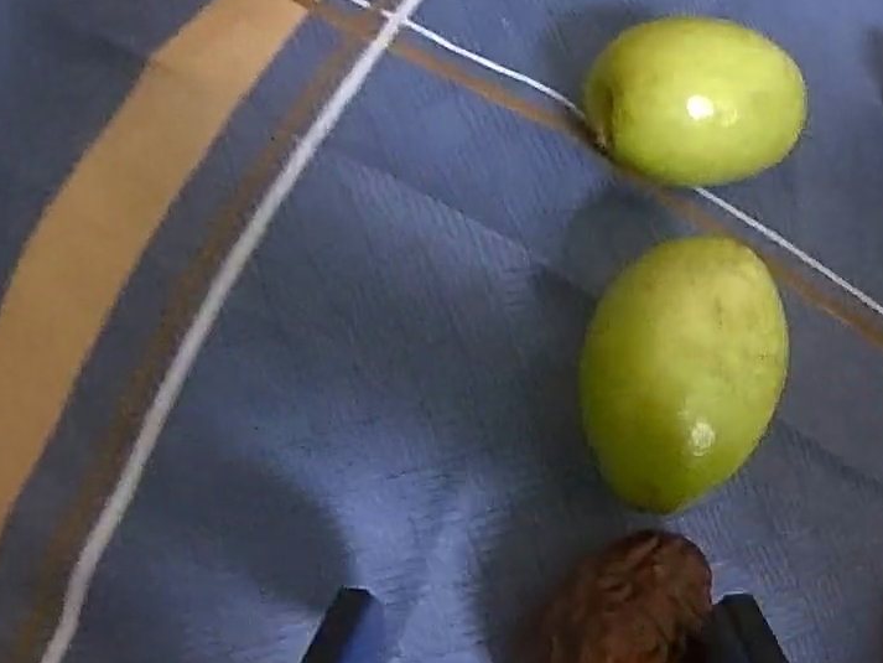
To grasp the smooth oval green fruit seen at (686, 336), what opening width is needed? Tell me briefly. Maybe 1.4 inches.
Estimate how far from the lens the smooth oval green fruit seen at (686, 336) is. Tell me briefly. Around 4.9 inches.
